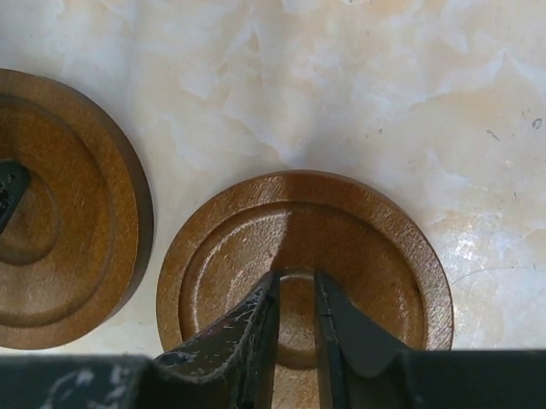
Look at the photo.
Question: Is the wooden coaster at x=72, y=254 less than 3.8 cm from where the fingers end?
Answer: No.

